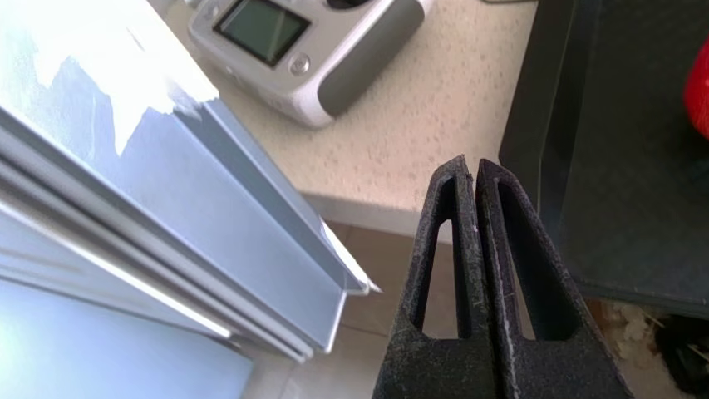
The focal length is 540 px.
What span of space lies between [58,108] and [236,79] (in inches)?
10.28

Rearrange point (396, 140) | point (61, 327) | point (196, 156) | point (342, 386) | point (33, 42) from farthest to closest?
point (342, 386) → point (61, 327) → point (396, 140) → point (196, 156) → point (33, 42)

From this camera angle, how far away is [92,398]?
35.30 inches

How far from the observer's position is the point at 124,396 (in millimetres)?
950

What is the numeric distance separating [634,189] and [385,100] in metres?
0.20

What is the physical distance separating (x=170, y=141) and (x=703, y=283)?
27.7 cm

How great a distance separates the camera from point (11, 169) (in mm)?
207

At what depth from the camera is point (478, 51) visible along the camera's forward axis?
419mm

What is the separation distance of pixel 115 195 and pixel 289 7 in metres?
0.27

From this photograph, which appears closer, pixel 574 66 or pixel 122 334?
pixel 574 66

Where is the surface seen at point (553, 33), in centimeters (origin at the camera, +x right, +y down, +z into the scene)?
(13.2, -11.1, 34.2)

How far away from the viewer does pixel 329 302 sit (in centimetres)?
40.1

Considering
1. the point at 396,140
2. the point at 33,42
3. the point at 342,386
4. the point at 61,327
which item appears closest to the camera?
the point at 33,42

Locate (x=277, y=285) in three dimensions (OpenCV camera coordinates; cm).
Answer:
(-4.7, 5.4, 34.5)

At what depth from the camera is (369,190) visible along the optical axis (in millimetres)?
383

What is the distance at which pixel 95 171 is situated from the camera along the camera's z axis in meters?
0.23

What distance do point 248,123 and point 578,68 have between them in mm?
267

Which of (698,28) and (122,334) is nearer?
(698,28)

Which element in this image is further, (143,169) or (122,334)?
(122,334)

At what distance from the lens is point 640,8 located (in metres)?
0.36

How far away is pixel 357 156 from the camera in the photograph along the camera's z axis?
15.95 inches

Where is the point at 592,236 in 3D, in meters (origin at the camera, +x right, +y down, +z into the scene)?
(0.139, 0.022, 0.298)

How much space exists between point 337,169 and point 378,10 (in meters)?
0.13
